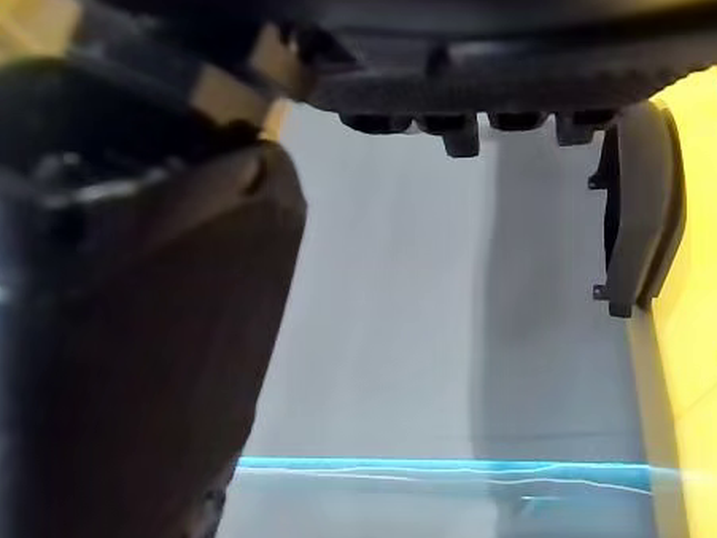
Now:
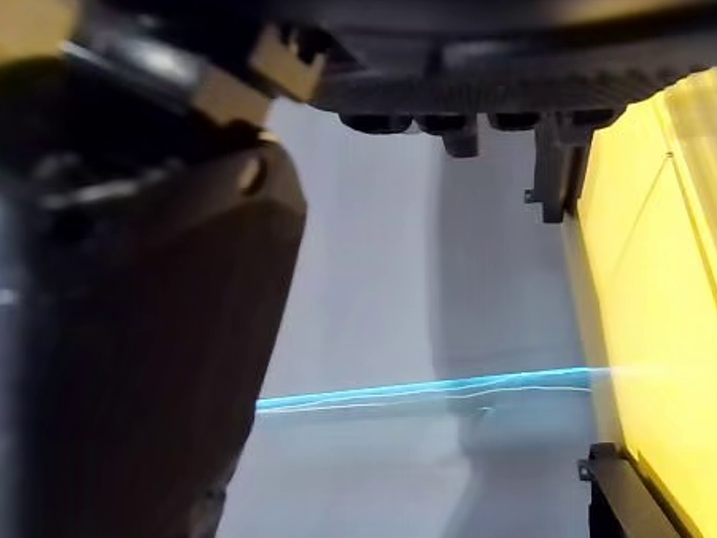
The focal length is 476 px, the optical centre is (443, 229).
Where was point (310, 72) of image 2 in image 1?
on the gripper
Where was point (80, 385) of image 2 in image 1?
on the gripper
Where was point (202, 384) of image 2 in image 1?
on the gripper
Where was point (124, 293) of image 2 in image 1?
on the gripper
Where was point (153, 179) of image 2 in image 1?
on the gripper
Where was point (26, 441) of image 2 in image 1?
on the gripper
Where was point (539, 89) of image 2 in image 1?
on the gripper
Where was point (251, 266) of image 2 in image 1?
on the gripper
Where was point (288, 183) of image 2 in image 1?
on the gripper
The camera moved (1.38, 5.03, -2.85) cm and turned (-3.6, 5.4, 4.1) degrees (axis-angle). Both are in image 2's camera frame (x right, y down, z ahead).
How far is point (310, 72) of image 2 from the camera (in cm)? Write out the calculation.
Same point in image 1: it moves with the camera, so can't triangulate
Estimated depth ≈ 6.1 cm
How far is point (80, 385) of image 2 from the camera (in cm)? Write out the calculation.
Same point in image 1: it moves with the camera, so can't triangulate
Estimated depth ≈ 4.7 cm
